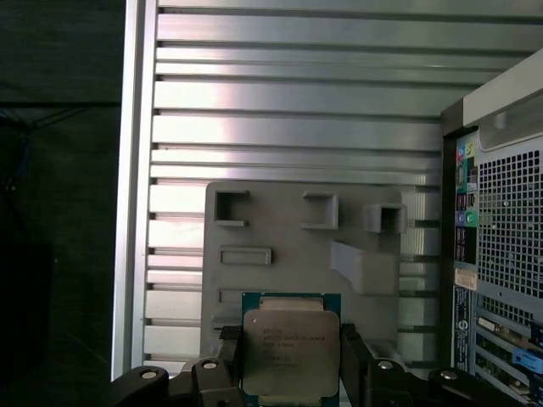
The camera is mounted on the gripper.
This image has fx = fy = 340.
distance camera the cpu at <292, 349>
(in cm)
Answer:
About 14.8 cm.
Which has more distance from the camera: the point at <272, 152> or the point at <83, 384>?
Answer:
The point at <83, 384>.
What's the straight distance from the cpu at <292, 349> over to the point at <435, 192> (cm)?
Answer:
About 30.5 cm.
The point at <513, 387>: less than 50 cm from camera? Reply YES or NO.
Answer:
YES.
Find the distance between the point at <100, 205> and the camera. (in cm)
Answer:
About 123.9 cm.
